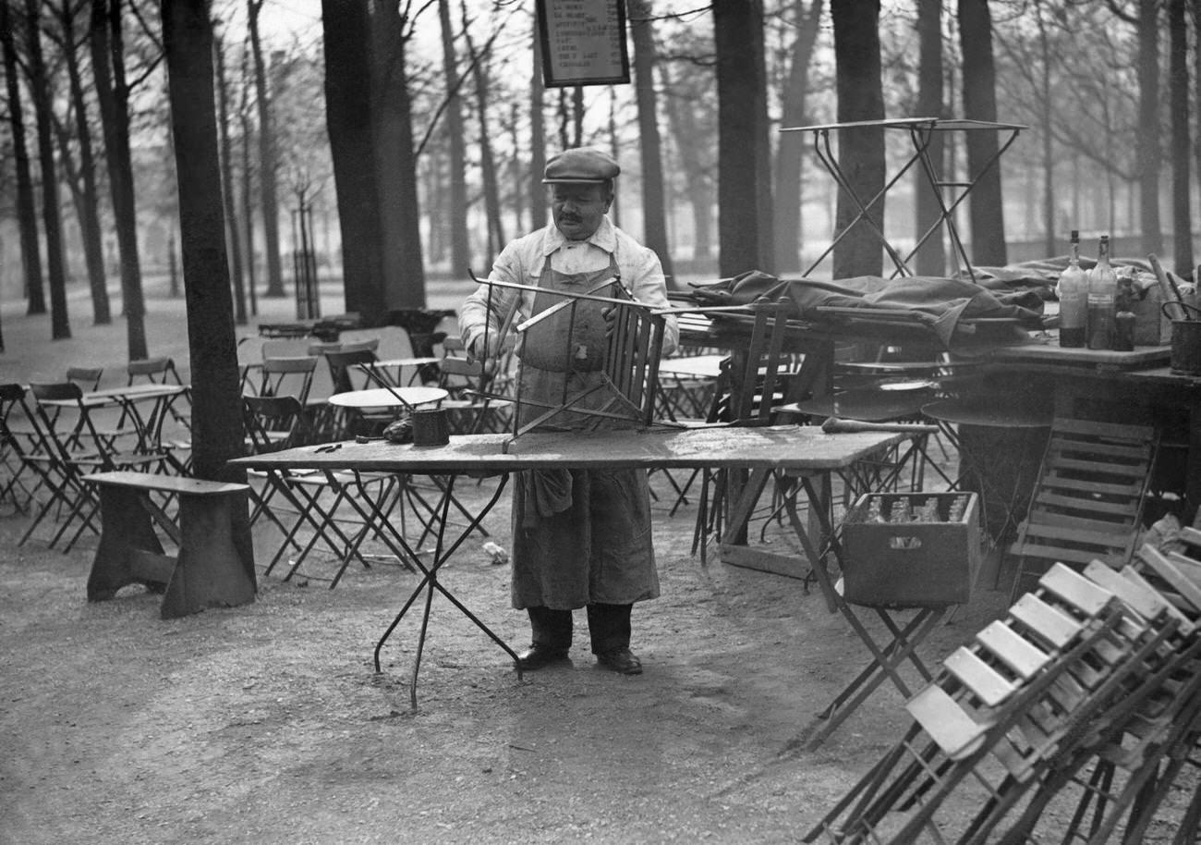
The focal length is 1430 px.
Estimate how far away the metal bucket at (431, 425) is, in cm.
505.5
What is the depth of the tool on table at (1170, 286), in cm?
648.6
